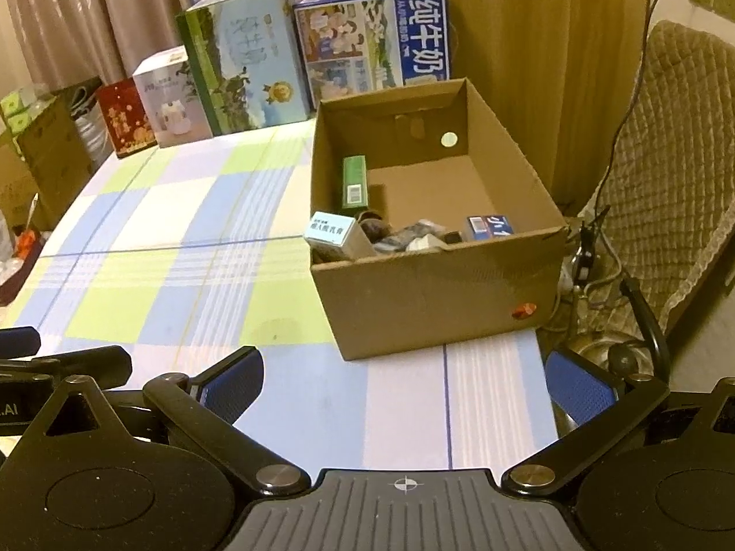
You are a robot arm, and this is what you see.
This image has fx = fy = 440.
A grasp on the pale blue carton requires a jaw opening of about 1.4in.
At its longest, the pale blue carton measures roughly 2.1in.
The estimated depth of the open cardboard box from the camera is 14.8in.
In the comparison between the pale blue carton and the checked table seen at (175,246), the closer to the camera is the pale blue carton.
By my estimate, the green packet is 21.7in from the camera.
